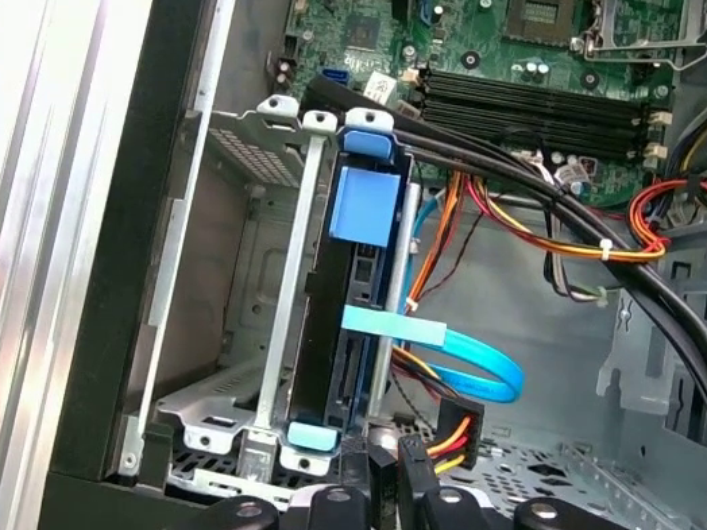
From where the camera stands, is point 258,78 or point 448,397 closer?

point 448,397

Measure how far the seated disk located at 364,207 and point 208,360 are from each other. Measure in cm.

16.7 centimetres

how far between point 448,397 and point 433,27
Measure in cm.

24.2 centimetres

How far back from the lens is the seated disk located at 364,207? Measure in cm.

19.2 centimetres

is the camera less than 17 centimetres away from point 208,360

nope

Tell me how far into the scene point 126,274 sits, measured from the camera. Measure in cm.

17.8 centimetres

How much distance separates the camera from point 178,155? Measure in cm.

18.3 centimetres

From this vantage point, how far off is point 433,27? Measure in cm.

33.8 centimetres

